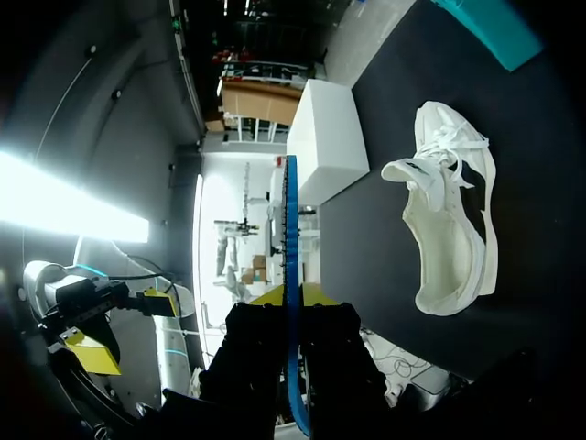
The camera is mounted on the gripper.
[request] How far apart, point to point, are the spot at pixel (444, 241) and the spot at pixel (252, 244) (meters)? Roughly is fine.
[reply] about 4.2 m
[request] How far apart, point to point, are the spot at pixel (402, 257) and the spot at pixel (285, 69) (meters)? Roughly is fine.
[reply] about 3.5 m
[request] How far apart, point to point, are the spot at pixel (182, 73) and the spot at pixel (182, 250) (meters)? Roughly is fine.
[reply] about 3.9 m
[request] Give me the range from the camera to the spot at pixel (252, 244). Use meters. Roughly is fine.
[reply] about 4.2 m
[request] For this image, determine the depth of the spot at pixel (444, 241). Use meters. Roughly is fine.
[reply] about 0.2 m
[request] Looking at this photo, is the spot at pixel (182, 73) farther from the camera than the spot at pixel (402, 257)? Yes or no?
[reply] yes
